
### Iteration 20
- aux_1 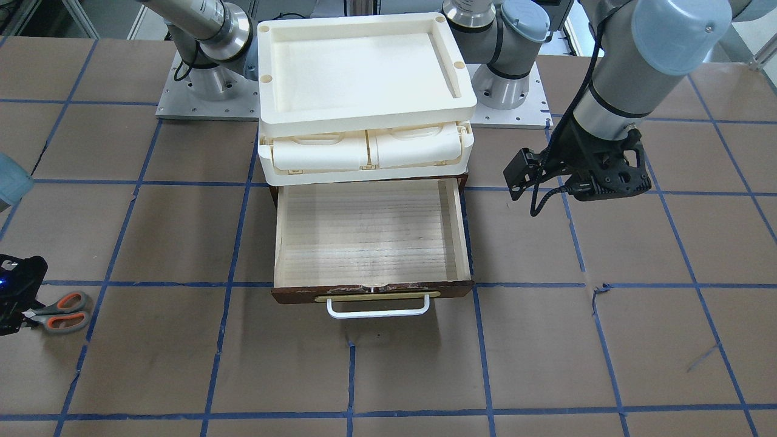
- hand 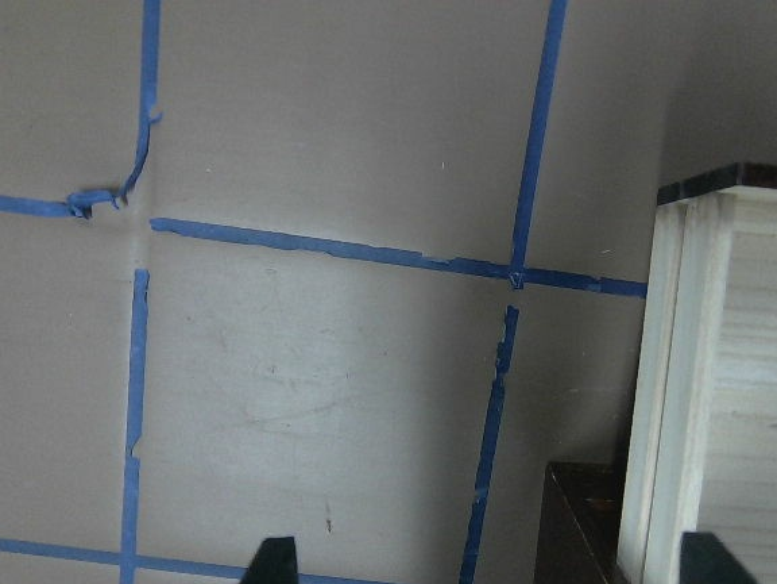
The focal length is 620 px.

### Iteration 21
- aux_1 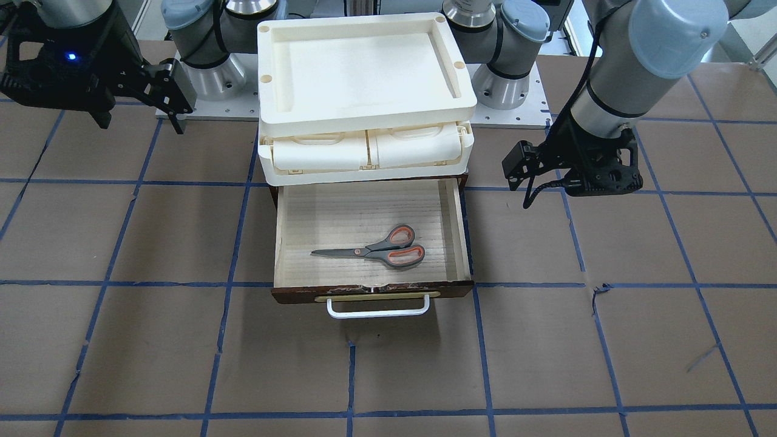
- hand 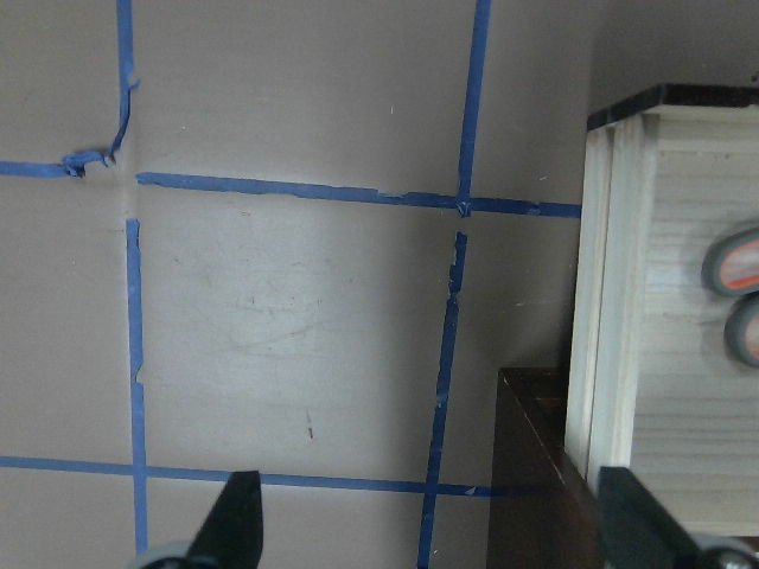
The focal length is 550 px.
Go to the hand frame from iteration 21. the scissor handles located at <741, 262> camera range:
0.30 metres
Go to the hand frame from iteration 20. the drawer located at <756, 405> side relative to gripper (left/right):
right
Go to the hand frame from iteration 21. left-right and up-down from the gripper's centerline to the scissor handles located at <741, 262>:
0.18 metres to the right, then 0.06 metres up
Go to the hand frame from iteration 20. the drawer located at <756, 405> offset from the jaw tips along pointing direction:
0.15 metres
